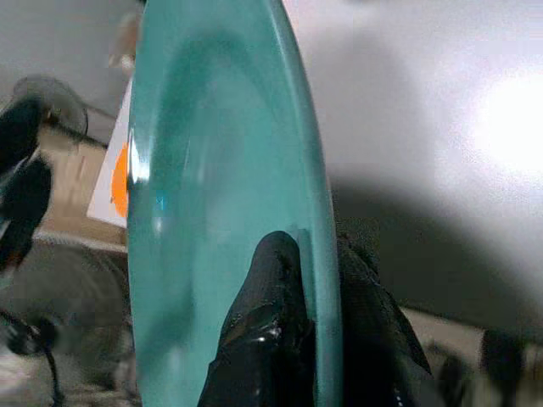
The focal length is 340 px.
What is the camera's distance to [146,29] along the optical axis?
15.4 cm

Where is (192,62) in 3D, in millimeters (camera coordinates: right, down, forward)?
(-34, -59, 147)

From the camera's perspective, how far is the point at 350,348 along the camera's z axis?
6.1 centimetres

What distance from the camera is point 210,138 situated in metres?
0.158

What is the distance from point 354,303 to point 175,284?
0.515 ft

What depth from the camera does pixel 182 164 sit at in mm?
193

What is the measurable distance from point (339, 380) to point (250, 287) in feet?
0.079

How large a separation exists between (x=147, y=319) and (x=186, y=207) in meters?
0.072

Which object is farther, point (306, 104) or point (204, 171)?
point (204, 171)

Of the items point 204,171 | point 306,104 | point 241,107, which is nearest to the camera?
point 306,104

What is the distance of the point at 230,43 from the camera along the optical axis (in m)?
0.114

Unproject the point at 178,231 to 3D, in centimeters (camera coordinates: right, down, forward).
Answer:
(-5.4, 1.9, 20.1)

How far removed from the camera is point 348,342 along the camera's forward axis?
62mm

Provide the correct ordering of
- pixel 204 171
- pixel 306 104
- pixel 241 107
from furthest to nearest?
pixel 204 171
pixel 241 107
pixel 306 104

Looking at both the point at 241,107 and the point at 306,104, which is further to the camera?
the point at 241,107

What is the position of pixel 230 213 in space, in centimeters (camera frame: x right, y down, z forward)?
(-1.7, 0.6, 14.7)

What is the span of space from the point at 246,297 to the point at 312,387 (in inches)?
0.79

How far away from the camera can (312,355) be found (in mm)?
61

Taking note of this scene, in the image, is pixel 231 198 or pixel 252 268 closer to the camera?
pixel 252 268

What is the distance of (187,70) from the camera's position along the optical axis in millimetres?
153

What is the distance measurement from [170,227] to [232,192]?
8.2cm

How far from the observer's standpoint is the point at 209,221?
16.9 cm
